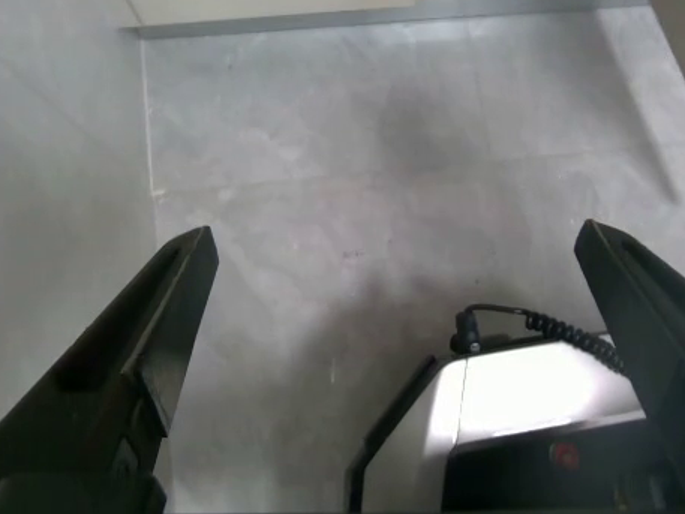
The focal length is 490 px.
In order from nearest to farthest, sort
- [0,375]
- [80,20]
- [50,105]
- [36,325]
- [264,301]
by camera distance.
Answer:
[0,375], [36,325], [50,105], [80,20], [264,301]

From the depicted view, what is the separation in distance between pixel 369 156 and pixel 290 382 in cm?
37.5

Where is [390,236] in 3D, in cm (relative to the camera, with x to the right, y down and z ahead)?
(7.4, -3.3, 77.2)

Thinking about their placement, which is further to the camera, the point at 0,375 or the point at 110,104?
the point at 110,104

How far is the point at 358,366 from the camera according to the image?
2.409 ft

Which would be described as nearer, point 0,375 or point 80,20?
point 0,375

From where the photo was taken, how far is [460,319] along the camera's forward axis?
558mm

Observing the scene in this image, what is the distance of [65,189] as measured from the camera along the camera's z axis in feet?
1.614

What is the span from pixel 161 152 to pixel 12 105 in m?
0.339

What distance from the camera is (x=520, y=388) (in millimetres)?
507

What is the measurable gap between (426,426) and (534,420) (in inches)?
4.58

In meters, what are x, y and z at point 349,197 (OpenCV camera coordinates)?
(0.011, -0.095, 0.779)

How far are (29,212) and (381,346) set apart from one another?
0.487 metres

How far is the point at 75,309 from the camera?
1.585ft

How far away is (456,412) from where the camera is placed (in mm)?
501

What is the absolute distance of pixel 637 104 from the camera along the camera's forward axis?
32.84 inches

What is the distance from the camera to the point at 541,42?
2.758 feet

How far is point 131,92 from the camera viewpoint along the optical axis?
2.343 feet

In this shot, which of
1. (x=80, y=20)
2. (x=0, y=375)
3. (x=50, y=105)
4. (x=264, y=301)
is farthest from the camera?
(x=264, y=301)

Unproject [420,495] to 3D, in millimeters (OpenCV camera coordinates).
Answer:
(78, 241, 486)

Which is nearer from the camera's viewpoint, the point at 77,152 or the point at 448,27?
the point at 77,152

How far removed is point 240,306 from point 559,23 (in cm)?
73.3

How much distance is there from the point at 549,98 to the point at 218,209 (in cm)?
58.6
